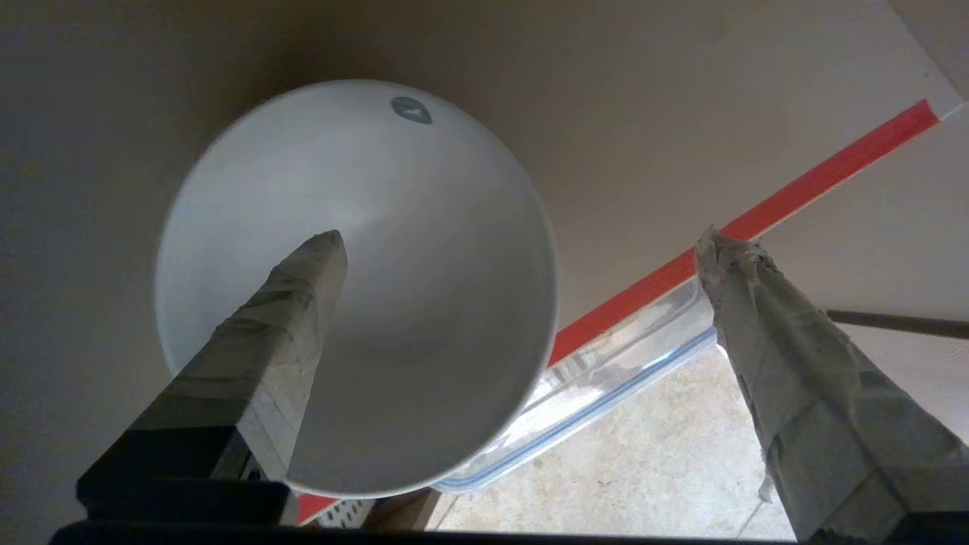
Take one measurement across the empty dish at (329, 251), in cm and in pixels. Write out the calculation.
Physical size ≈ 11.8 cm
Edge pixels: (213, 144), (511, 420)
Size in pixels = √((511 - 213)² + (420 - 144)²) = 406 px
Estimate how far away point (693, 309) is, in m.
0.372
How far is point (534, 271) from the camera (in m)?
0.135
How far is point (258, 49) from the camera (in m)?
0.210
